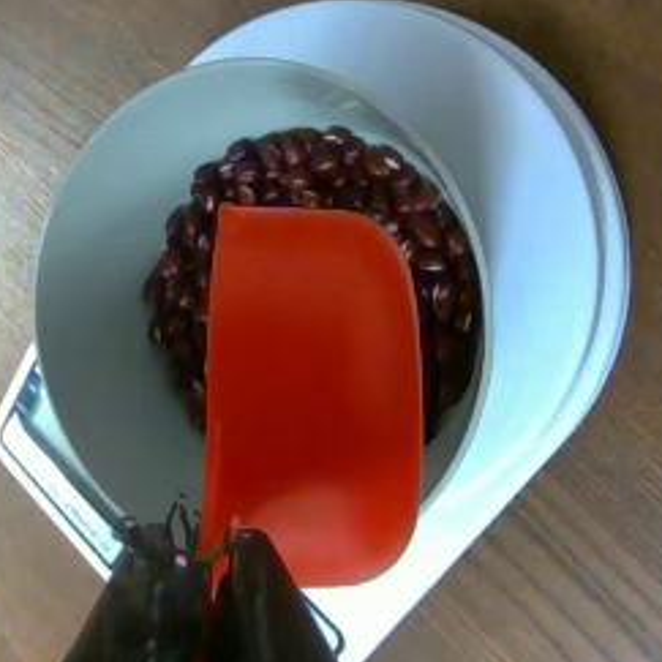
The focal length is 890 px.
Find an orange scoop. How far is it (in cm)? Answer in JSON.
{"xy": [311, 355], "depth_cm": 11.7}
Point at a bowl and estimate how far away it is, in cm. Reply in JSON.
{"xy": [219, 102], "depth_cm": 22.6}
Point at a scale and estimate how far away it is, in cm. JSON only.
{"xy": [456, 83], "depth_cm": 22.4}
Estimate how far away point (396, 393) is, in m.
0.12
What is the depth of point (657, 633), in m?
0.24
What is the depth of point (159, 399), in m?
0.26
